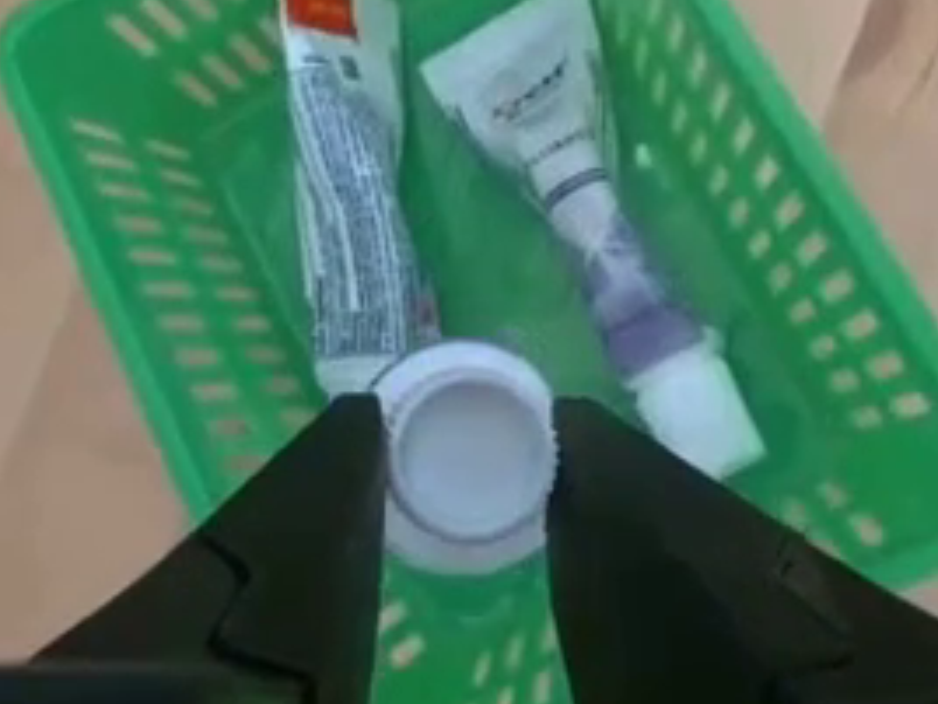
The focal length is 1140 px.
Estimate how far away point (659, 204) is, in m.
0.219
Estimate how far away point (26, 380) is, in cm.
25.9
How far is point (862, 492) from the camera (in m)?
0.175
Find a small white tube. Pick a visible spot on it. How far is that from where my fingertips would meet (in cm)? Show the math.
Where the fingertips would meet: at (484, 438), depth ≈ 10.9 cm
Small white tube: at (512, 78), depth ≈ 22.1 cm
Ahead = object depth - fingertip depth = 22.1 - 10.9 = 11.2 cm
Right of the fingertips ≈ 1.6 cm
Down from the fingertips ≈ -5.1 cm
Straight-line distance = sqrt(ahead^2 + right^2 + down^2) = sqrt(11.2^2 + 1.6^2 + (-5.1)^2) = 12.4 cm
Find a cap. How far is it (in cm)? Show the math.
Location: (460, 390)
Edge pixels: (460, 341), (476, 571)
Apparent span = sqrt((476 - 460)^2 + (571 - 341)^2) = 231 px
Real span ≈ 2.1 cm
Depth = focal length * real span / apparent span = 1140 * 2.1 / 231 = 10.4 cm
